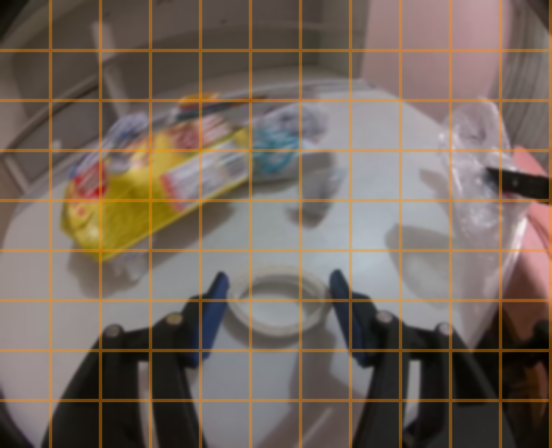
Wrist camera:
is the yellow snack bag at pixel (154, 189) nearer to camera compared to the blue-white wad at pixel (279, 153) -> Yes.
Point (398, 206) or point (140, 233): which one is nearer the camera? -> Point (140, 233).
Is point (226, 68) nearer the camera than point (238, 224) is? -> No.
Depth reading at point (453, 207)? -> 17.7 centimeters.
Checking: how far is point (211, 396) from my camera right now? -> 9.2 centimeters.
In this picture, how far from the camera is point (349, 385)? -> 9.6 centimeters.
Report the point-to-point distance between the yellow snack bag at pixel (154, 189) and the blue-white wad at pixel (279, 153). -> 9.6 centimeters.
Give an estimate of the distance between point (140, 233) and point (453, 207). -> 27.8 centimeters.
